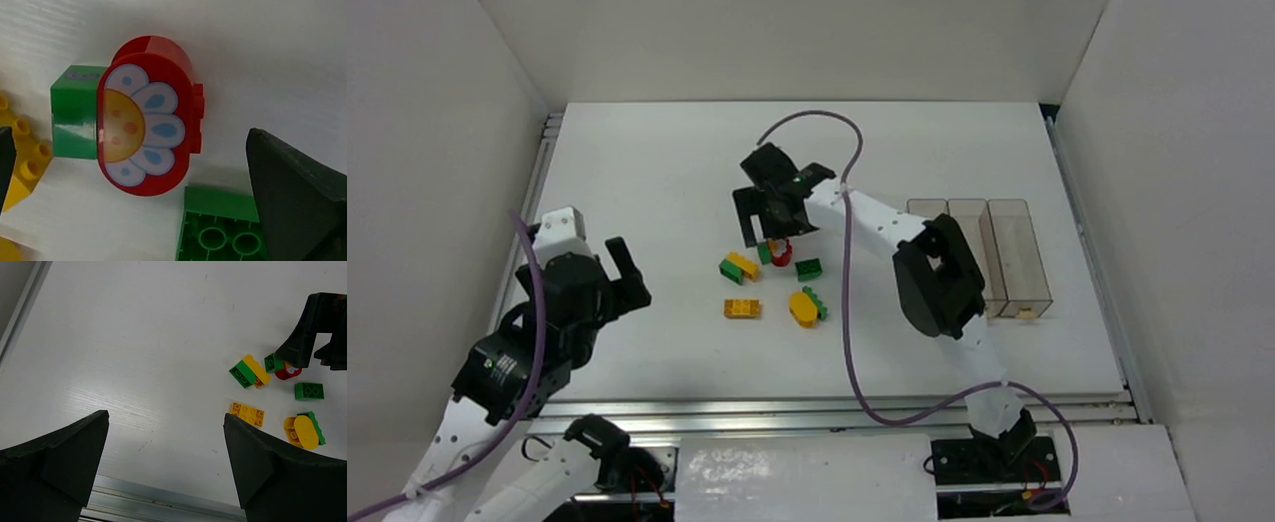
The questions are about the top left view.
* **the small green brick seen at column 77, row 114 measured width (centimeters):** 2
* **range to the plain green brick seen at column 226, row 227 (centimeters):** 19
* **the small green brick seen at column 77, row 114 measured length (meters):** 0.04
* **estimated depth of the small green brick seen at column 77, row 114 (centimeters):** 17
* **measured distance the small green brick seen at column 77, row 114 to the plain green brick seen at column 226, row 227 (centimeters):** 9
